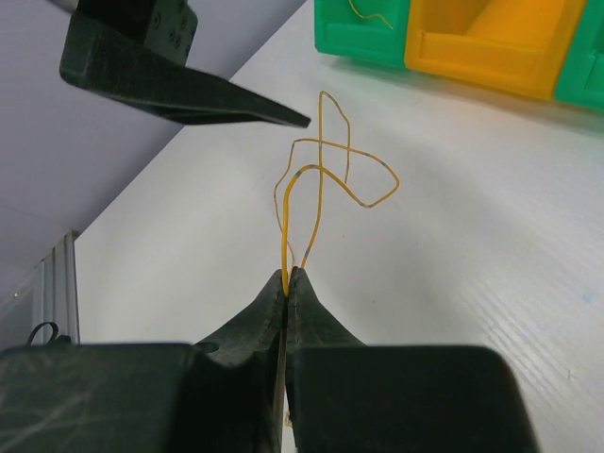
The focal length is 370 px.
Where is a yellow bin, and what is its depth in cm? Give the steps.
Position in the image: (504, 44)
Endpoints: (406, 50), (567, 50)
Apparent size = 567 − 406 = 161 px
Real size ≈ 11.5 cm
Distance = focal length × real size ÷ apparent size = 370 × 11.5 ÷ 161 = 26.4 cm
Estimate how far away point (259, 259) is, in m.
0.344
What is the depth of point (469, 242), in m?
0.249
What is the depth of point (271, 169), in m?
0.388
